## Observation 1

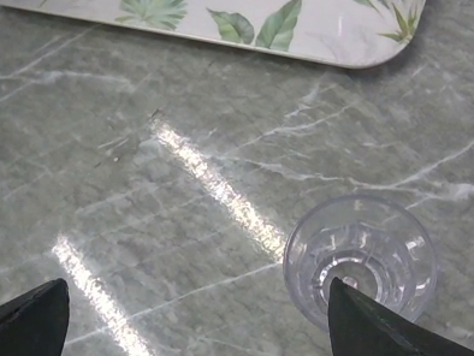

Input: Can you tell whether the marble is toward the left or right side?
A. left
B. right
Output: A. left
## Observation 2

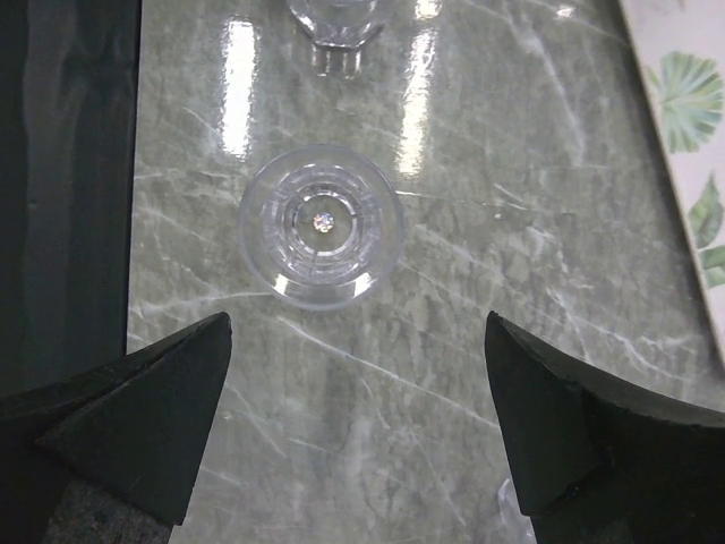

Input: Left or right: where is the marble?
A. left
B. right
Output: B. right
